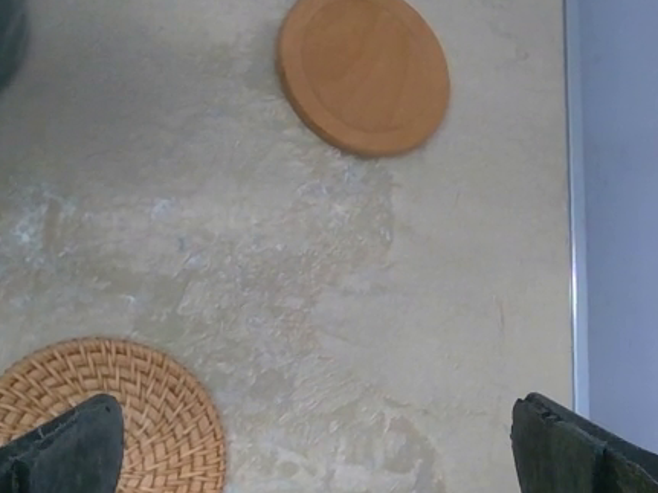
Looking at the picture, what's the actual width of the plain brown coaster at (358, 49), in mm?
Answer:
89
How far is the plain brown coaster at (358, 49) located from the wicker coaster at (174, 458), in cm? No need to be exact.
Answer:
21
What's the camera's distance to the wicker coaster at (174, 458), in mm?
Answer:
266
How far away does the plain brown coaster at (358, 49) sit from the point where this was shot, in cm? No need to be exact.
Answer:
32
